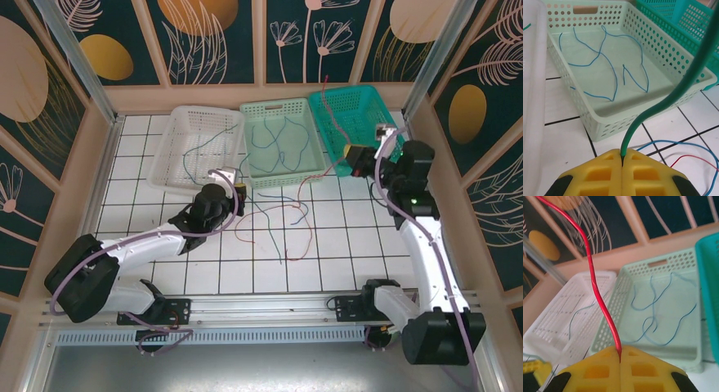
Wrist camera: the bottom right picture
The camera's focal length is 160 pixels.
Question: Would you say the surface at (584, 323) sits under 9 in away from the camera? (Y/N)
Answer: N.

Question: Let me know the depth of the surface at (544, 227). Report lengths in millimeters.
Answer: 696 mm or so.

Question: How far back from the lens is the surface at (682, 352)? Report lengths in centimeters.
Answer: Its depth is about 36.6 cm.

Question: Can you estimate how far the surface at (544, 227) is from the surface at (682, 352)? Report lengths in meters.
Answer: Just about 0.717 m.

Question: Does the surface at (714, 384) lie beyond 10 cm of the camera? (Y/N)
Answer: Y.

